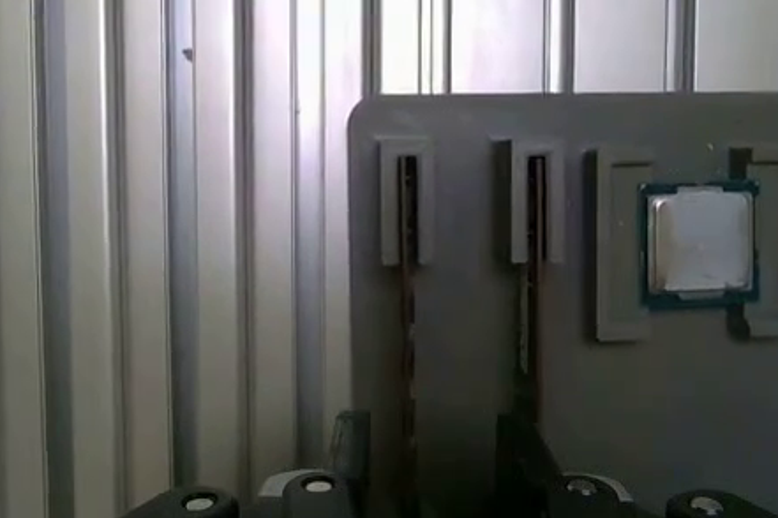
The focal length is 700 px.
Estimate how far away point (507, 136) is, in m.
0.212
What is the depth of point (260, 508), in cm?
11.1
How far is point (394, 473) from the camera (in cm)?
21.5
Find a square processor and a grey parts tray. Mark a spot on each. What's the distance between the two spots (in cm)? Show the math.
Square processor: at (699, 251), depth ~ 20.5 cm
Grey parts tray: at (740, 397), depth ~ 22.0 cm
Offset across the image ~ 5.1 cm
Depth offset = 22.0 - 20.5 = 1.5 cm
Total distance = sqrt(offset across the image**2 + depth offset**2) = sqrt(5.1**2 + 1.5**2) = 5.3 cm
